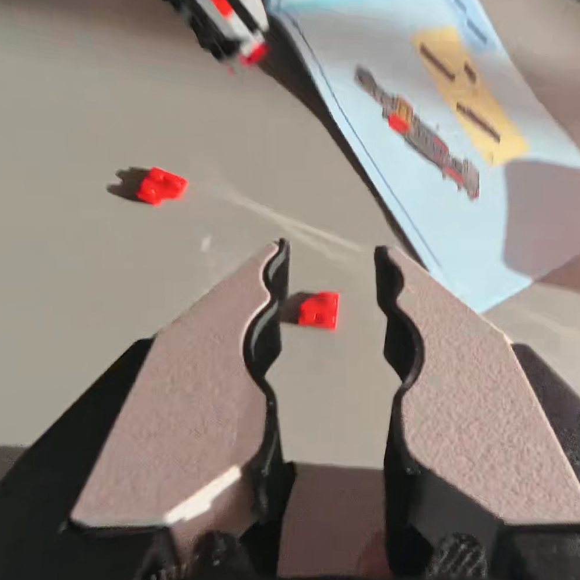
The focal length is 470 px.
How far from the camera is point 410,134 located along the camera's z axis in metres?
0.243

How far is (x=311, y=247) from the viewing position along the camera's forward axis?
0.215 m

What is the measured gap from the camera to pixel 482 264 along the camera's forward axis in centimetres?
22.3

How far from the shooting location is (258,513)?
0.077m

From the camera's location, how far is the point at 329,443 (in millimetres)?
186

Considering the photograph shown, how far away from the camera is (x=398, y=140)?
0.241 metres

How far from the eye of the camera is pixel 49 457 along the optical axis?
0.075 m

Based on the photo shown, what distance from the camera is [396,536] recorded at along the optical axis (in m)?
0.176

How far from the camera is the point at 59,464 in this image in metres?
0.073
